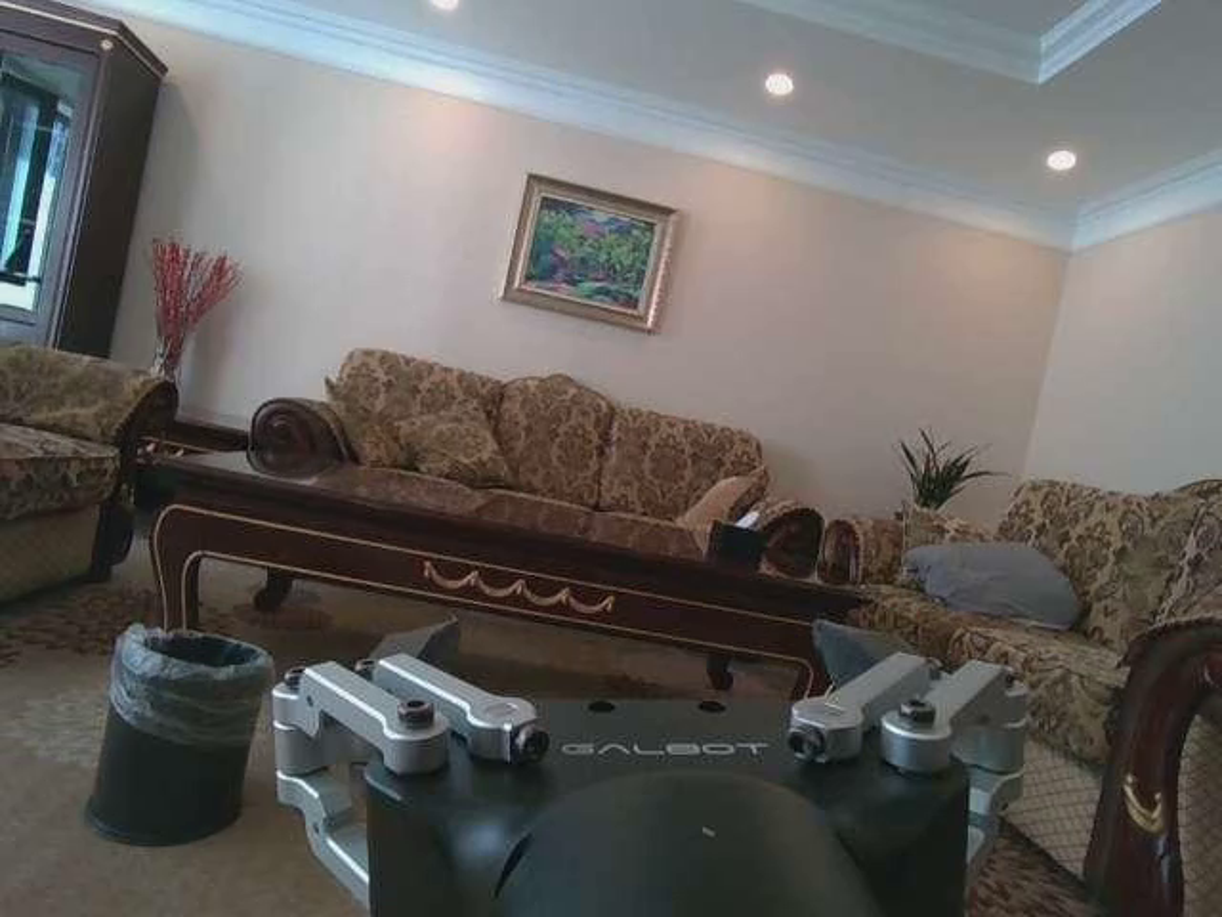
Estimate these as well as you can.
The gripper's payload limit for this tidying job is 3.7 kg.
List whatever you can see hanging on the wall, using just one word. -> Painting
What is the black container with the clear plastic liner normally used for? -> Holding rubbish
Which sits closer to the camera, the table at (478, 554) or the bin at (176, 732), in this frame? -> The bin.
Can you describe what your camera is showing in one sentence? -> A tilted view of a living room with patterned sofas, a long dark wooden coffee table, a framed painting on the wall and a black bin on the floor, with my gripper in the foreground.
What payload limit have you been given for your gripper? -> My gripper's payload limit is 3.7 kg.
